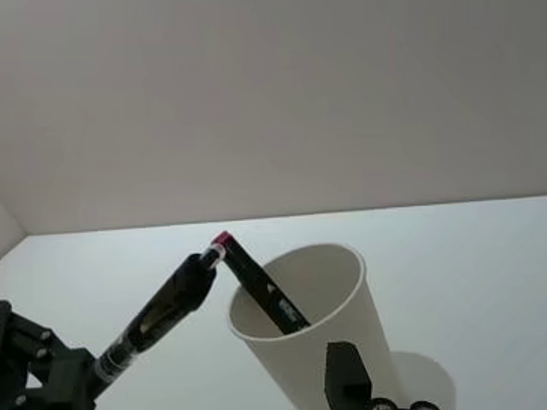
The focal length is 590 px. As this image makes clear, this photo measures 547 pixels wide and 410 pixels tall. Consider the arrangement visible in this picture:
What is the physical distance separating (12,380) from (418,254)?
351 mm

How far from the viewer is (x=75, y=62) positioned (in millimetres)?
695

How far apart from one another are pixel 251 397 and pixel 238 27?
1.095 ft

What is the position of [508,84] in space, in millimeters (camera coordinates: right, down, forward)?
(177, -92, 475)

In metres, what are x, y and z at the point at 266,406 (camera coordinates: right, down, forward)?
(-0.006, 0.154, 0.457)

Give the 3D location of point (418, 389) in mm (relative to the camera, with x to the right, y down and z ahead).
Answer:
(95, 123, 413)

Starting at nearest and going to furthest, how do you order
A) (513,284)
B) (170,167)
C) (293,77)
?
(513,284) < (293,77) < (170,167)

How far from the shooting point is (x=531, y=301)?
1.427ft

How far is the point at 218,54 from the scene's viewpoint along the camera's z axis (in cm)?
59.1

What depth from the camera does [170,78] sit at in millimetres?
642

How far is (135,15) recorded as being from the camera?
61.0cm

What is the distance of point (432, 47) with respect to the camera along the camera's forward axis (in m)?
0.486

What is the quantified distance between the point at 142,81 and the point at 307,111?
207 millimetres

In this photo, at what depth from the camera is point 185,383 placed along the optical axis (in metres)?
0.520

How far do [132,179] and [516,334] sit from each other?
0.512 meters

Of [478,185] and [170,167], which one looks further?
[170,167]

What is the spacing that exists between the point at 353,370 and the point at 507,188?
0.404m

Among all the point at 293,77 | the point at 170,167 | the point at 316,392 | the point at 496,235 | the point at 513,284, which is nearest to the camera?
the point at 316,392

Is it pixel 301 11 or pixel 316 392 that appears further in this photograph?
pixel 301 11

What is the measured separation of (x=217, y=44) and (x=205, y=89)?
59 millimetres

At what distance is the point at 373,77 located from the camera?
1.726ft

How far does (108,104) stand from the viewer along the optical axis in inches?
28.08

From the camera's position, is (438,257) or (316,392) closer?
(316,392)
